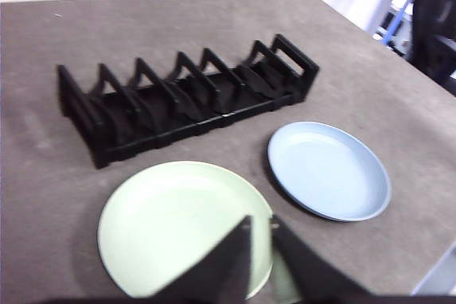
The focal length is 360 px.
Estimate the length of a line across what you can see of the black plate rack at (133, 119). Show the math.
Actual span ≈ 40.2 cm
Edge pixels: (70, 118), (311, 83)
Apparent span = √((311 − 70)² + (118 − 83)²) = 244 px
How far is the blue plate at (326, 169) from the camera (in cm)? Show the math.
Actual span ≈ 20.2 cm
Edge pixels: (271, 137), (386, 206)
Apparent span = √((386 − 271)² + (206 − 137)²) = 134 px
Depth = focal length × actual span ÷ apparent span = 360 × 20.2 ÷ 134 = 54.3 cm
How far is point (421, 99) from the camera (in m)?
0.848
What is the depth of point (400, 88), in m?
0.856
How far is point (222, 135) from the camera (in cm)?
56.8
